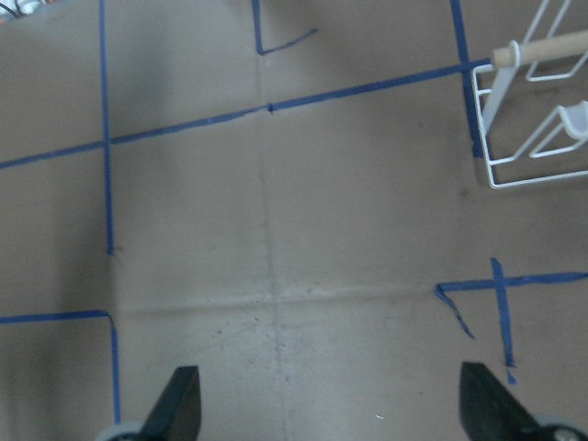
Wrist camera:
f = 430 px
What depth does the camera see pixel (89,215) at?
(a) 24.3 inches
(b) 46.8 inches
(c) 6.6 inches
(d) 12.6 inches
a
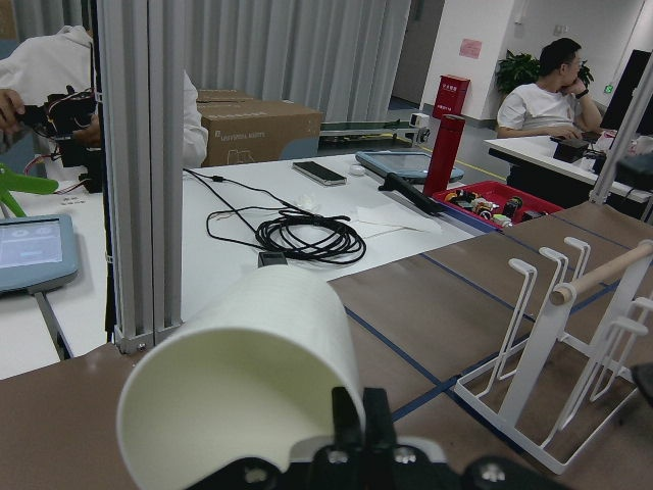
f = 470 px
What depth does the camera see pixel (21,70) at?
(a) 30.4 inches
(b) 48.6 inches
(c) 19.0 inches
b
